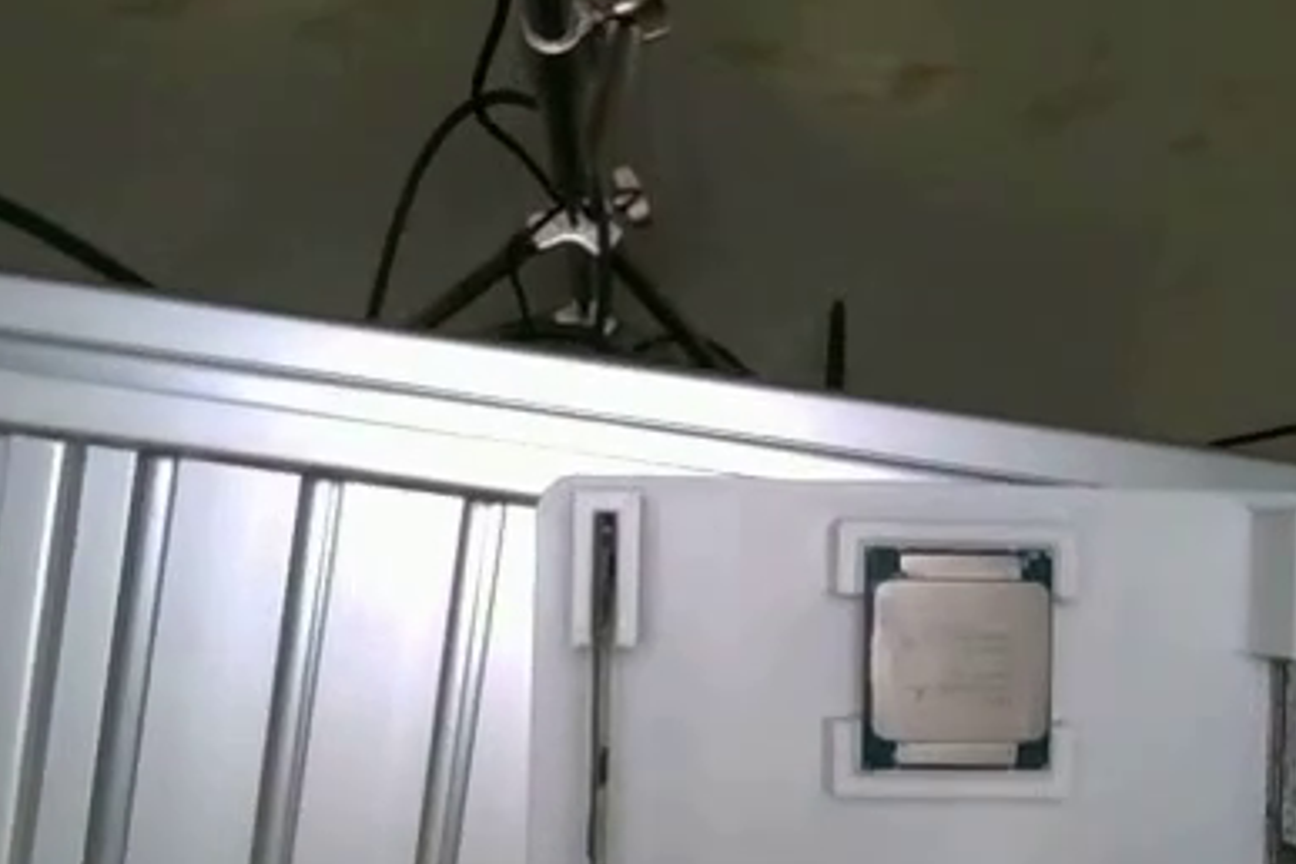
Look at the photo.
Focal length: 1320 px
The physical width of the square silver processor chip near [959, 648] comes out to 4.2 cm.
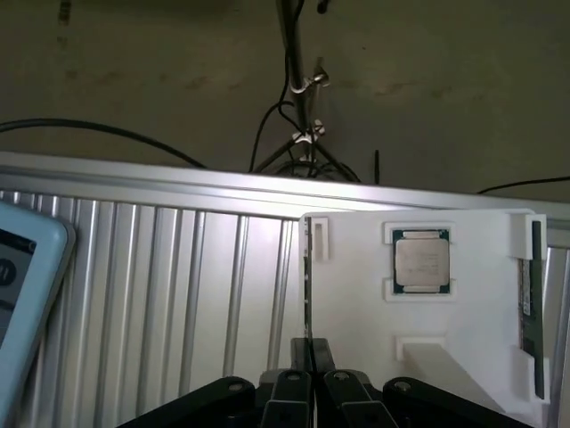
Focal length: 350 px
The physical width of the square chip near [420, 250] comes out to 4.4 cm.
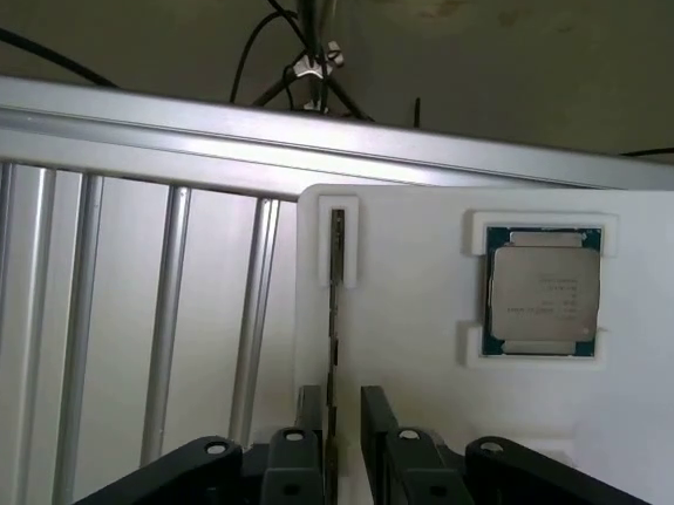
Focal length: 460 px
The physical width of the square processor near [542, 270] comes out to 4.3 cm.
